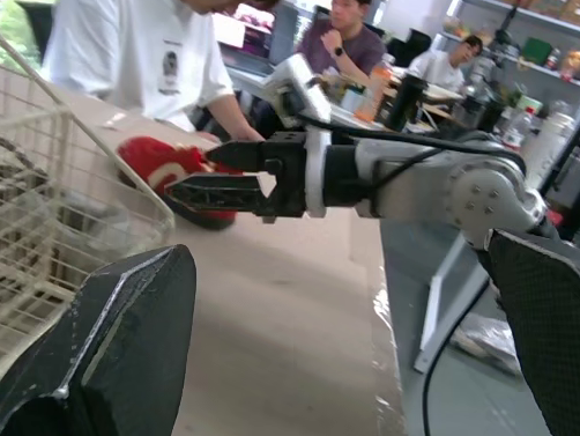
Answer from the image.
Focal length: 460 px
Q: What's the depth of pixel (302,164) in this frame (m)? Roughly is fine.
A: I'd say 0.33 m.
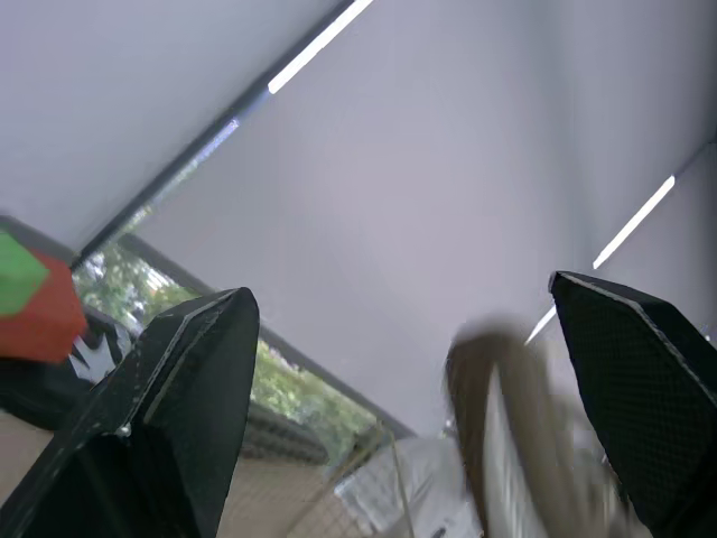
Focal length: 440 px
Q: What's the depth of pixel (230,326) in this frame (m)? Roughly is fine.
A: I'd say 0.08 m.
